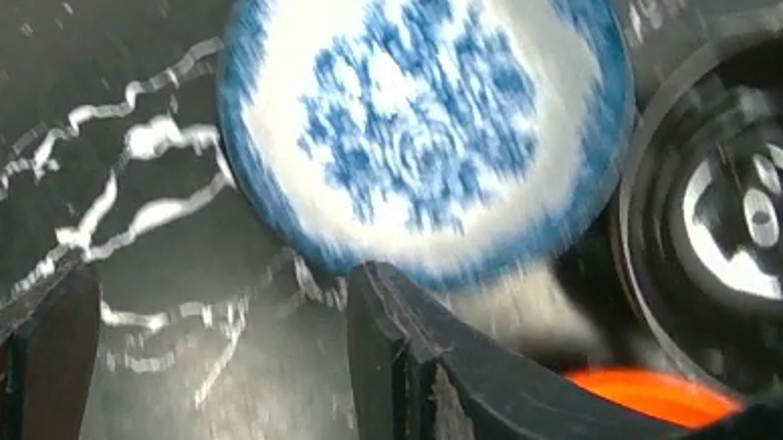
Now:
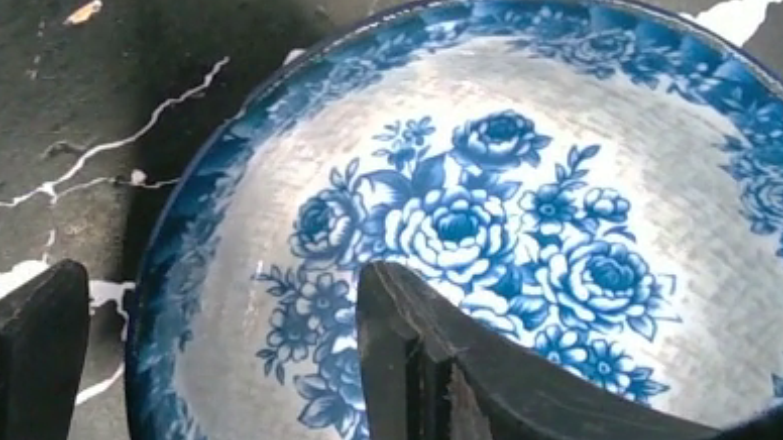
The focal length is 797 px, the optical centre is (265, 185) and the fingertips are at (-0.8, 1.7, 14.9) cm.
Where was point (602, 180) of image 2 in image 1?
[490, 24]
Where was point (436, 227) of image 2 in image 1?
[402, 70]
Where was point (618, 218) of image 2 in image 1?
[503, 47]
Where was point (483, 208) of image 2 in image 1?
[426, 55]
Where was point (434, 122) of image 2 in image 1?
[388, 0]
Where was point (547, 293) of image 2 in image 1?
[471, 101]
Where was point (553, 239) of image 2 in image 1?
[470, 67]
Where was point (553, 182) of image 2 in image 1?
[464, 31]
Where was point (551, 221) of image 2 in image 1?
[467, 54]
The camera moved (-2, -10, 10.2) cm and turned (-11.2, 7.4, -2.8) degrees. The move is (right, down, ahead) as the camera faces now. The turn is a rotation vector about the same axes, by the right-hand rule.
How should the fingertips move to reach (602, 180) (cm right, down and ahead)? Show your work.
Same point in image 1: (490, 24)
Lens distortion: small
Corrected for the turn = (490, 24) rotated by (11.2, -7.4, 2.8) degrees = (403, -130)
Disparity in y = -130 - 180 = -310 px
Pixels from centre = -130 - 185 = -315 px
Depth = (focal length × move down - pixels from centre × move ahead) / disparity = (797 × (-10) - (-315) × 10.2) / (-310) = (-7970 - (-3213)) / (-310) = -4757 / (-310) = 15.3 cm
Right of the camera = (x - centre x) × depth / focal length = (602 - 265) × 15.3 / 797 = 6.5 cm
Down from the camera = (y - centre y) × depth / focal length = (180 - 185) × 15.3 / 797 = -0.1 cm
Offset = (right, down, depth) - fingertips = (6.5, -0.1, 15.3) - (-0.8, 1.7, 14.9) = (7.3, -1.8, 0.4) cm
Between the fingers? no
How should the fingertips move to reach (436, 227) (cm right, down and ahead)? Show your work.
Same point in image 1: (402, 70)
Lens distortion: small
Corrected for the turn = (402, 70) rotated by (11.2, -7.4, 2.8) degrees = (311, -88)
Disparity in y = -88 - 227 = -315 px
Pixels from centre = -88 - 185 = -273 px
Depth = (focal length × move down - pixels from centre × move ahead) / disparity = (797 × (-10) - (-273) × 10.2) / (-315) = (-7970 - (-2784.6)) / (-315) = -5185.4 / (-315) = 16.5 cm
Right of the camera = (x - centre x) × depth / focal length = (436 - 265) × 16.5 / 797 = 3.5 cm
Down from the camera = (y - centre y) × depth / focal length = (227 - 185) × 16.5 / 797 = 0.9 cm
Offset = (right, down, depth) - fingertips = (3.5, 0.9, 16.5) - (-0.8, 1.7, 14.9) = (4.3, -0.8, 1.6) cm
Between the fingers? no
